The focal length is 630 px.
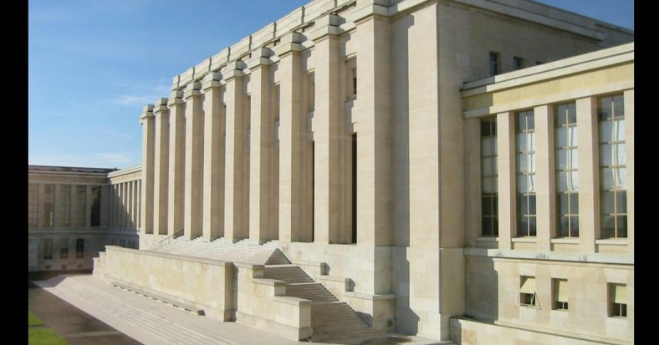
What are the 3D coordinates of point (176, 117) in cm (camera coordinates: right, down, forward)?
(-1479, -532, 6061)

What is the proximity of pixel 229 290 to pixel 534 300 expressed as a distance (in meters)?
16.9

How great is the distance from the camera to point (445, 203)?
3030 centimetres

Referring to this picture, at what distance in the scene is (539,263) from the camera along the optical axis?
27112 mm

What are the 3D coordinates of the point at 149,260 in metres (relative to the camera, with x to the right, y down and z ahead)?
(-13.77, 6.71, 48.03)

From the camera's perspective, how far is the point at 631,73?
2438 centimetres

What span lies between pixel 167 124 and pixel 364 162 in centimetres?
3650

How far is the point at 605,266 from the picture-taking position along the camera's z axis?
24.6 metres

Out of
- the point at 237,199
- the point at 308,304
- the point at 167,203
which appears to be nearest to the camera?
the point at 308,304

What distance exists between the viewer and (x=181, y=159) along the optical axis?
2403 inches

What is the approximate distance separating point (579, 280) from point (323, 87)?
18.7 meters

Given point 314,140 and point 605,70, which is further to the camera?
point 314,140

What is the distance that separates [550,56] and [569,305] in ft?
51.0

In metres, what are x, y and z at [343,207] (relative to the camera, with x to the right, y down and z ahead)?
(0.81, 2.06, 36.87)

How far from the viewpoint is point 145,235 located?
219 feet

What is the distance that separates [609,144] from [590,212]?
286 cm

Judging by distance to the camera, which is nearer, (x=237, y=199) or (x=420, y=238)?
(x=420, y=238)

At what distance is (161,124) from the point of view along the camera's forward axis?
212ft

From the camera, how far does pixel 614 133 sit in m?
25.1

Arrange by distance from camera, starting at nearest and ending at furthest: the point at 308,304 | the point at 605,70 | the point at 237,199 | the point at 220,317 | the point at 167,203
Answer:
1. the point at 605,70
2. the point at 308,304
3. the point at 220,317
4. the point at 237,199
5. the point at 167,203

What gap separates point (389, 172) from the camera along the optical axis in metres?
33.5

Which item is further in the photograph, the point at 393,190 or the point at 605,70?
the point at 393,190

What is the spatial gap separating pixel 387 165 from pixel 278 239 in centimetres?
1409
